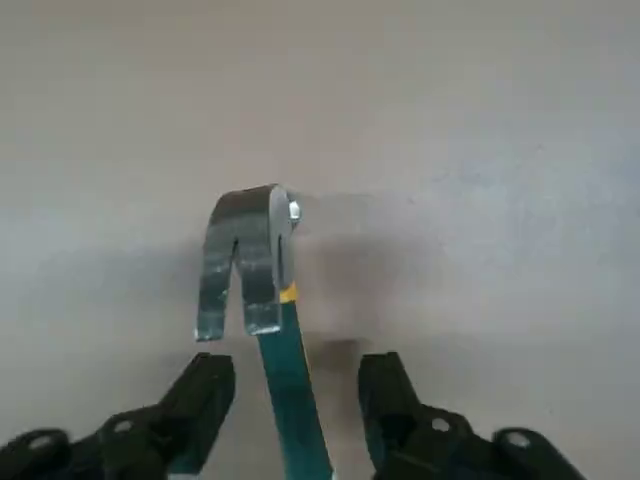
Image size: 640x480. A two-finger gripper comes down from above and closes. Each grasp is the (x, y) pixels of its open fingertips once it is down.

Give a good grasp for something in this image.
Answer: [[194, 260], [319, 248]]

